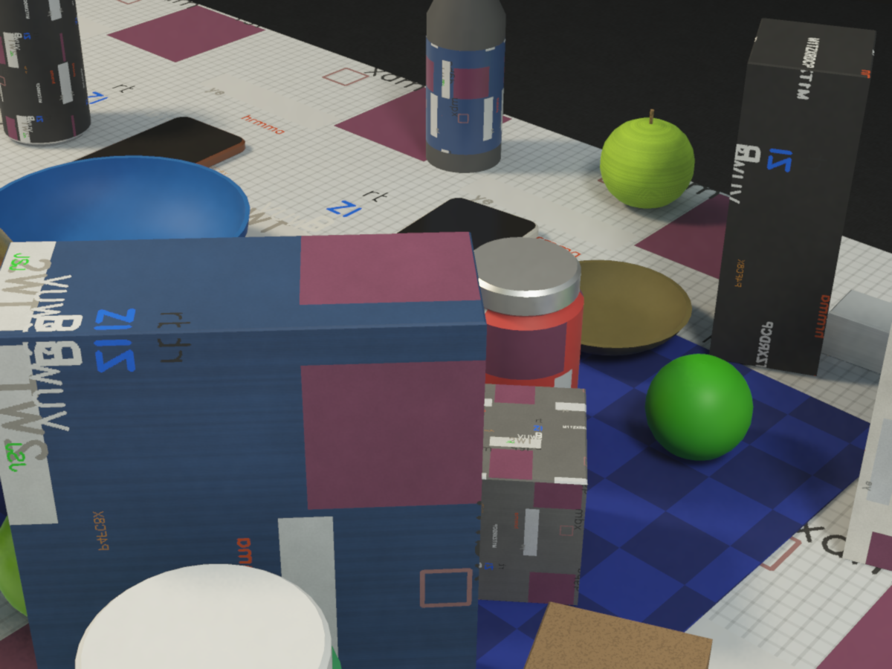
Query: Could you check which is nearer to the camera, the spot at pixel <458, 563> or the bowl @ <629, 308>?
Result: The spot at pixel <458, 563>
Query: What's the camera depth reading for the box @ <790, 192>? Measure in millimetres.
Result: 793 mm
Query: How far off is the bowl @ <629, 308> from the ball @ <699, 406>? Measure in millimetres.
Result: 169 mm
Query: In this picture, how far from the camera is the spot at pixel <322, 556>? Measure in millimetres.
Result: 533 mm
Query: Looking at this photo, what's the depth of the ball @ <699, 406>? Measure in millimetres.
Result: 744 mm
